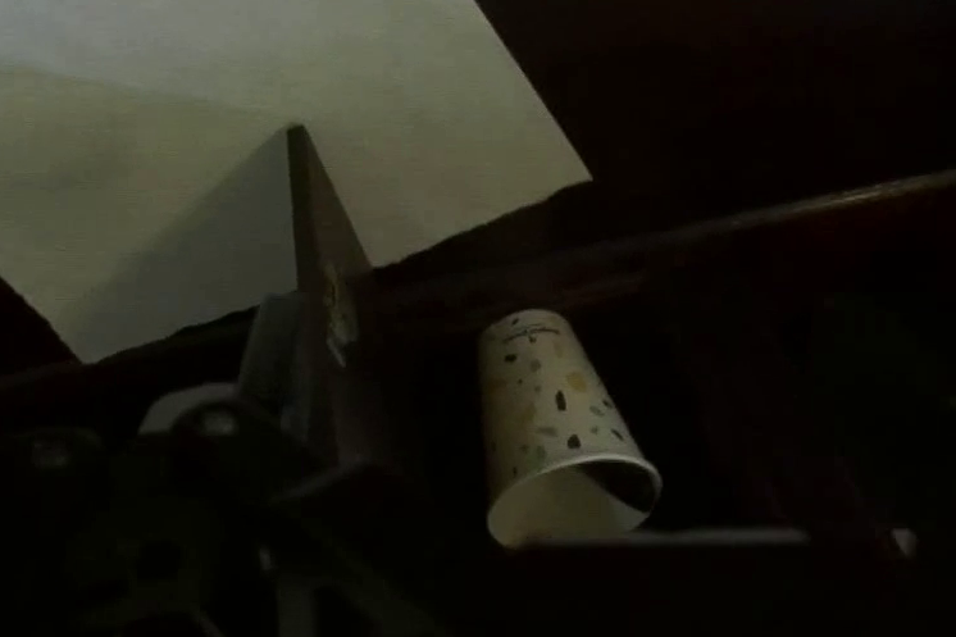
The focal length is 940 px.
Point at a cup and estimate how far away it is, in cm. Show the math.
Pixel: (573, 477)
Endpoints: (483, 430), (624, 422)
Span in pixels = sqrt((624 - 483)**2 + (430 - 422)**2) = 141 px
Physical span ~ 7.2 cm
Distance from the camera = focal length * physical span / span in pixels = 940 * 7.2 / 141 = 48.0 cm
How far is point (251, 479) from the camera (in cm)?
10.3
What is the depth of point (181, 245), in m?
0.482
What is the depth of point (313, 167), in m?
0.434
